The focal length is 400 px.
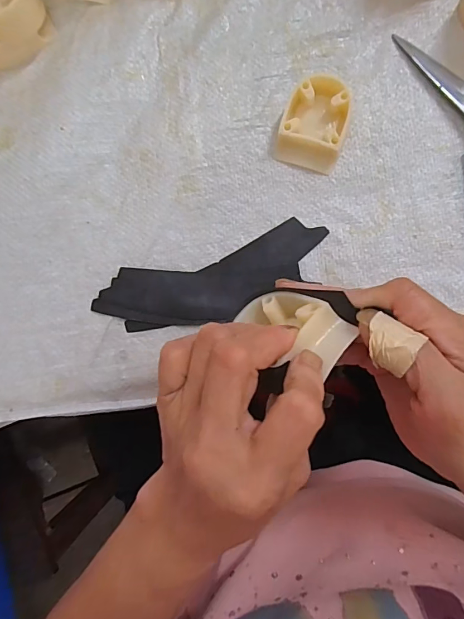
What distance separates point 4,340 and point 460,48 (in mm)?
394

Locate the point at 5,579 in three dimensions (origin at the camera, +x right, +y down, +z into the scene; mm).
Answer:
(-292, 346, 559)

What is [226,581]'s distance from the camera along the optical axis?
25.3cm

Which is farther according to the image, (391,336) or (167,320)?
(167,320)

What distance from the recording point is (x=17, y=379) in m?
0.30

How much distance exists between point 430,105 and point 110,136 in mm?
237

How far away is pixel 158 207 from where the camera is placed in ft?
0.97

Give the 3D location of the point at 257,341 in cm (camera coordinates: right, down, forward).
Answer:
(1.1, 1.3, 16.6)

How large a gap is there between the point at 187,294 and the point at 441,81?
238 mm

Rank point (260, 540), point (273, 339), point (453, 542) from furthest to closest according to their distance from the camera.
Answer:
point (260, 540) > point (453, 542) > point (273, 339)

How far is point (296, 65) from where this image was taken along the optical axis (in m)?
0.28

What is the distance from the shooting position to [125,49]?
294 mm

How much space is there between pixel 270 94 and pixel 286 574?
31.8 centimetres

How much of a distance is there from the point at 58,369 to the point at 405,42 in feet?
1.15

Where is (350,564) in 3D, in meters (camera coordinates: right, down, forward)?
(0.070, 0.147, 0.244)

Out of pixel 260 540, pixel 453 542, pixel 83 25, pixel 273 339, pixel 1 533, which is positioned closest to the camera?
pixel 273 339

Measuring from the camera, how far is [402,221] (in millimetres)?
277

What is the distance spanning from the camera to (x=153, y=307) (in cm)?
29.4

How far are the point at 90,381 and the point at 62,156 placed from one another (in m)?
0.17

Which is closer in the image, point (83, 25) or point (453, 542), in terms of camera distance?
point (453, 542)

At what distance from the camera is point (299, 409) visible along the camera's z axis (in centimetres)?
15.2

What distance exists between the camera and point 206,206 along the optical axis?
29.3 cm

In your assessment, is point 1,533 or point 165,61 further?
point 1,533
